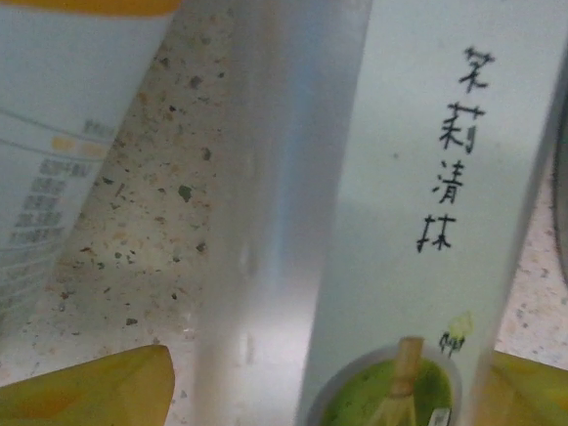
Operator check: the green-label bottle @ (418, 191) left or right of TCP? Right
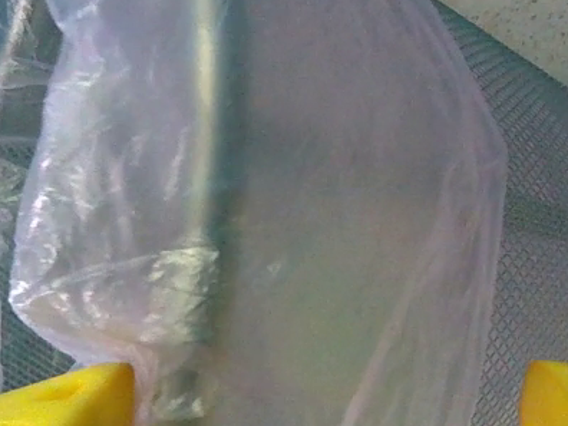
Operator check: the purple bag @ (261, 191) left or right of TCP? Left
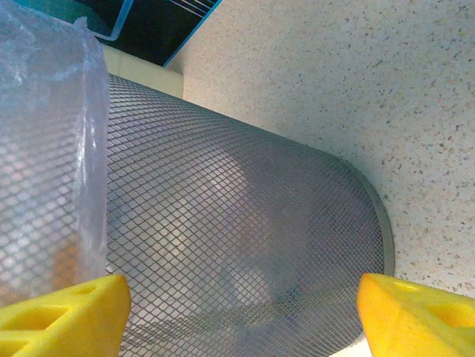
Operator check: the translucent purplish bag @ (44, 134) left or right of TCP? Left
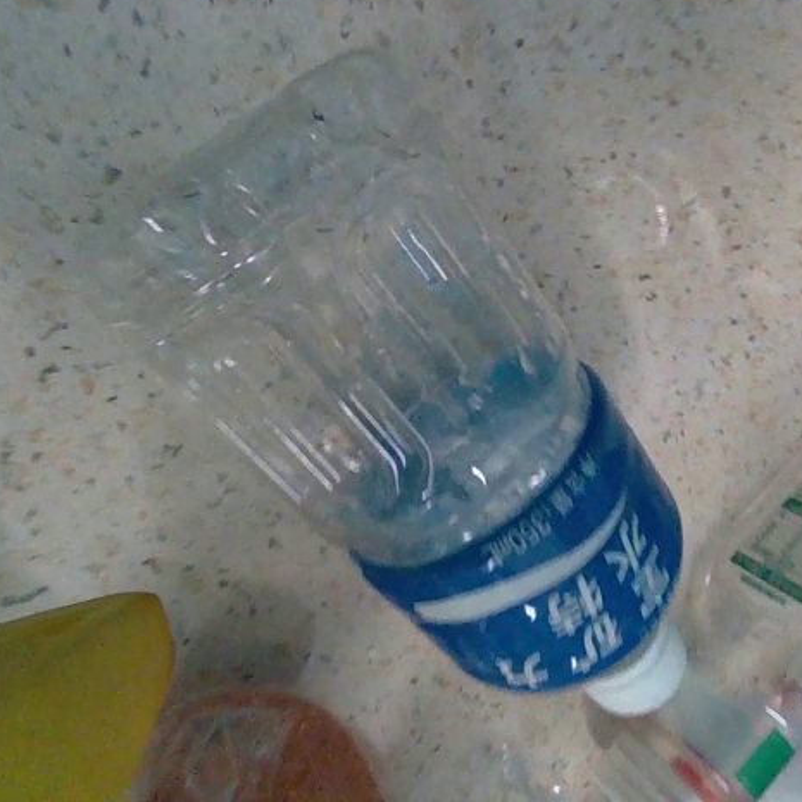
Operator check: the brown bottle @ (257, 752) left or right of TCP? Left
